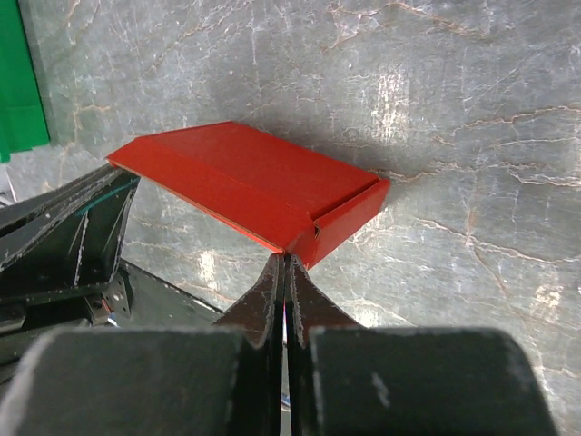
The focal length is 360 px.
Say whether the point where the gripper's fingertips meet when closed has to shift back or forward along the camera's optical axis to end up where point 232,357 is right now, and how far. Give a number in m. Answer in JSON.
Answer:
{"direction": "back", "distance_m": 0.115}

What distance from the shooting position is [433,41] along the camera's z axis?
0.174 m

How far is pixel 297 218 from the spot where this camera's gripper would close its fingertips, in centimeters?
1.9

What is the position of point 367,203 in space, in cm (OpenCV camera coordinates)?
(4.2, -0.8, 18.9)

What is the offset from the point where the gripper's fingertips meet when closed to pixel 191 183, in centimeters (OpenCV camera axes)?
(-4.6, -3.5, 2.4)

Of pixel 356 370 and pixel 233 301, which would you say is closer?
pixel 356 370

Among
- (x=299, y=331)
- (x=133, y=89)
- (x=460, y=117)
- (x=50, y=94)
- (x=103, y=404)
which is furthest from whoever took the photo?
(x=50, y=94)

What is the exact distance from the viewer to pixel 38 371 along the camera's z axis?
0.032m

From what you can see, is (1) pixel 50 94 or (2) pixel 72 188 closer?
(2) pixel 72 188

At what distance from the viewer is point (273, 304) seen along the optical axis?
0.092 m

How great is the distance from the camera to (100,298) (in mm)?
229

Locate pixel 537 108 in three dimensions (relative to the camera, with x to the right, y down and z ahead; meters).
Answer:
(0.113, -0.050, 0.159)

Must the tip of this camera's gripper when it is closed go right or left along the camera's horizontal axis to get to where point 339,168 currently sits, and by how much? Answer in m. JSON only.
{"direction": "right", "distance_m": 0.031}

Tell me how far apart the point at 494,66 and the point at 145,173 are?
0.178m

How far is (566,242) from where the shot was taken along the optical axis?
16.9cm

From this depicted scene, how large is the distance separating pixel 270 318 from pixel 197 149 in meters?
0.140

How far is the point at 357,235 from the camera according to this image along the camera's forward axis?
9.24 inches

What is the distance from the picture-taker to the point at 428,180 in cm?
19.7

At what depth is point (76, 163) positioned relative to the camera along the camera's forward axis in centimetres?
42.8

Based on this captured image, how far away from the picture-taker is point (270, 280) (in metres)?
0.112

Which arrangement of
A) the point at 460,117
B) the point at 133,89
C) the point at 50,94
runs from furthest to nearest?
the point at 50,94, the point at 133,89, the point at 460,117

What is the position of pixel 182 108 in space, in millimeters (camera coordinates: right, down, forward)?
(-88, -91, 292)

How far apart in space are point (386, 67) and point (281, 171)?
0.080 meters

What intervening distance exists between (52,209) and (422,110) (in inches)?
8.15

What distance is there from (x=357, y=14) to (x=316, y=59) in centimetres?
3.3

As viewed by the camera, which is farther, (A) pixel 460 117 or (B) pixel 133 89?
(B) pixel 133 89

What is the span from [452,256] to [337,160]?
0.089 metres
